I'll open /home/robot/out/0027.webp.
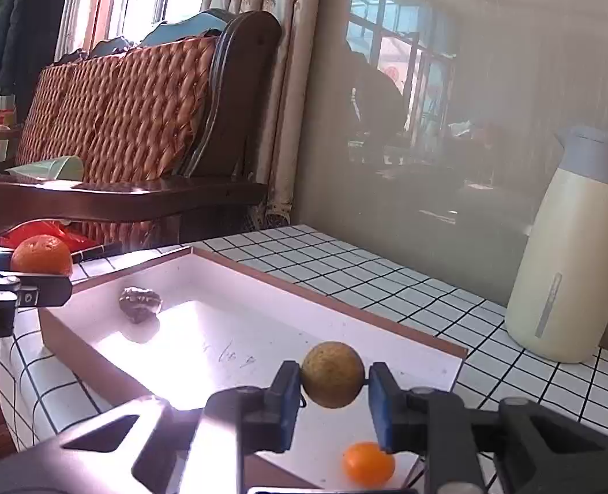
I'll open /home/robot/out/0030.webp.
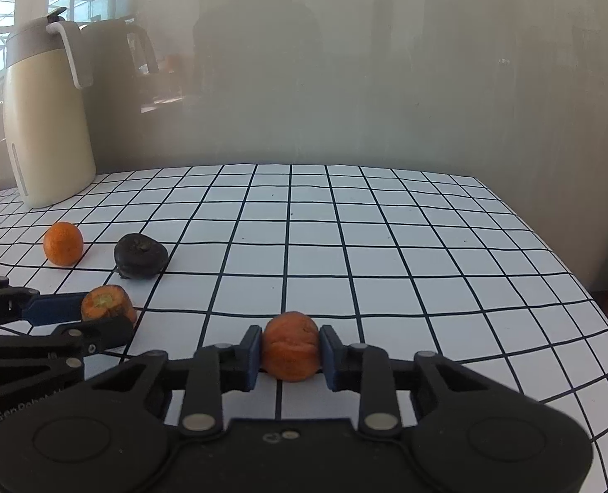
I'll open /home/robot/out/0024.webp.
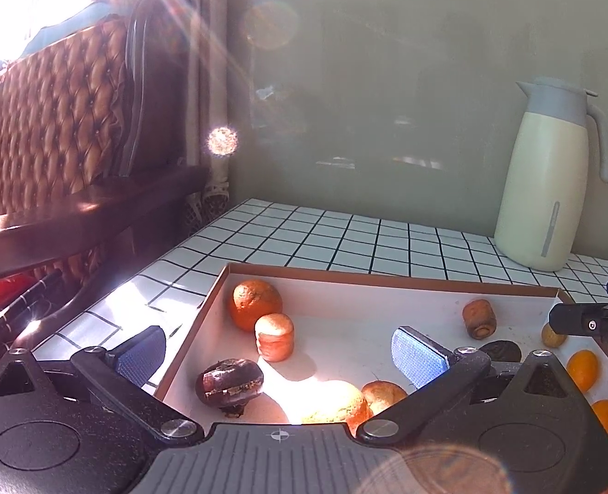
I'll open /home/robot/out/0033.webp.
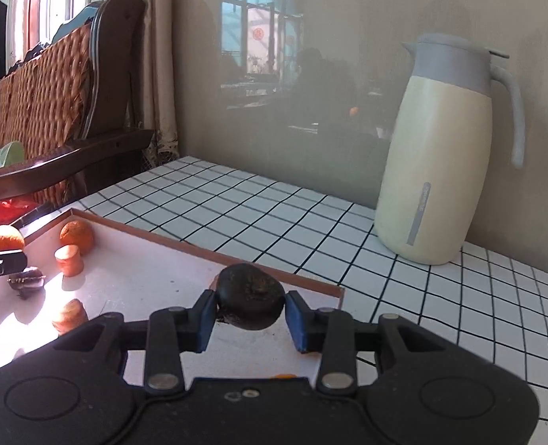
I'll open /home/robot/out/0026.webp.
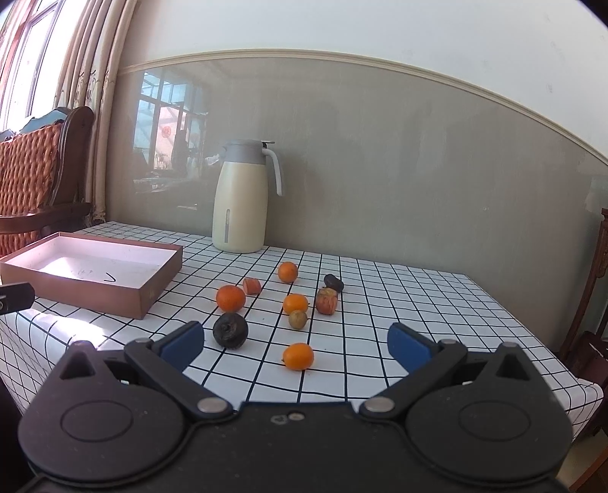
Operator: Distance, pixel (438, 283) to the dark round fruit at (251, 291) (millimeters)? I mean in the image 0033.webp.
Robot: 274
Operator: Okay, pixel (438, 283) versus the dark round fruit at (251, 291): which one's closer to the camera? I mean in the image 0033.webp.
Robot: dark round fruit at (251, 291)
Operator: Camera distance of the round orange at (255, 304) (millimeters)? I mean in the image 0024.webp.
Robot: 260
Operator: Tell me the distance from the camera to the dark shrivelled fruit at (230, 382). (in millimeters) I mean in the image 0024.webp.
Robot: 186
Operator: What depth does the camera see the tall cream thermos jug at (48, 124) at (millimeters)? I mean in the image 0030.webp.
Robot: 274
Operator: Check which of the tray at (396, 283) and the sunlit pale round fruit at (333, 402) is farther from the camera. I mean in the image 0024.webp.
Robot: tray
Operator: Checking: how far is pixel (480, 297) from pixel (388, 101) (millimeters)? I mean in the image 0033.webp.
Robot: 309
